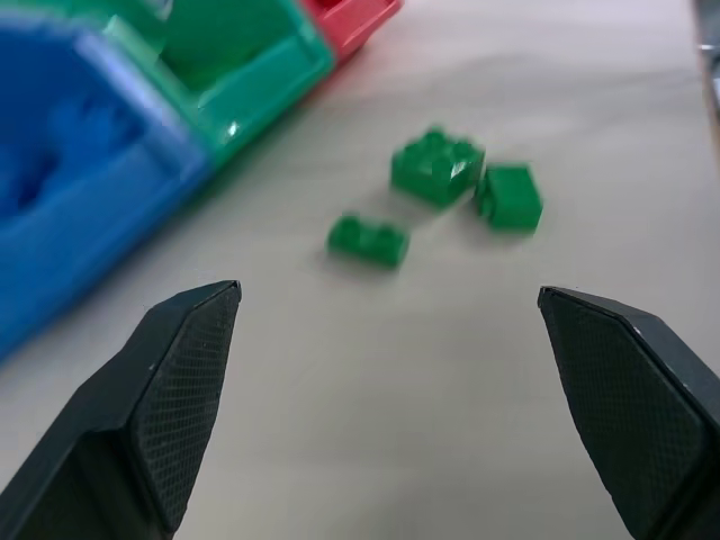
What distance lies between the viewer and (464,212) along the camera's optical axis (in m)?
0.206

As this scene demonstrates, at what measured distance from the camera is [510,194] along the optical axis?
0.633 feet

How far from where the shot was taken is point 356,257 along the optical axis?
7.35 inches

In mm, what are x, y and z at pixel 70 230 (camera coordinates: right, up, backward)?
(-98, 14, -150)

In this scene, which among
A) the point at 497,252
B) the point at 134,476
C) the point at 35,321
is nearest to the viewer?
the point at 134,476

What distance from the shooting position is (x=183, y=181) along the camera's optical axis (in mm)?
179

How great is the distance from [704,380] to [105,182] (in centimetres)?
17.9

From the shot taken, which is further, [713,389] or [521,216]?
[521,216]

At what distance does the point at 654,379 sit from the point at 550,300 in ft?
0.114

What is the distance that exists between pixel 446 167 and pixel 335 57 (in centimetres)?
11.6

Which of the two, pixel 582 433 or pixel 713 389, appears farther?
pixel 582 433

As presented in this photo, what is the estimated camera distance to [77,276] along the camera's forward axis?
148 millimetres

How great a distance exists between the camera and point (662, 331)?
71 millimetres

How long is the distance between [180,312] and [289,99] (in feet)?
0.609

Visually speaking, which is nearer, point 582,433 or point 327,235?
point 582,433

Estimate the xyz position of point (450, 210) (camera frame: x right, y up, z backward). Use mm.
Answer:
(42, 28, -207)

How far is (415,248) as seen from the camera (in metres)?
0.191

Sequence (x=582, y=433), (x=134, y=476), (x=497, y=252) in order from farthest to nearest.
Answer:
(x=497, y=252) > (x=582, y=433) > (x=134, y=476)

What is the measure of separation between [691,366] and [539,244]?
128mm

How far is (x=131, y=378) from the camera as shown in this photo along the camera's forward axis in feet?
0.203

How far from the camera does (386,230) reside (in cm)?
18.3

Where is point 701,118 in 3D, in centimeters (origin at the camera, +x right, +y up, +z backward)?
(19.4, 8.7, -24.9)

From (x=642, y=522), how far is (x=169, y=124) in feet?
0.623
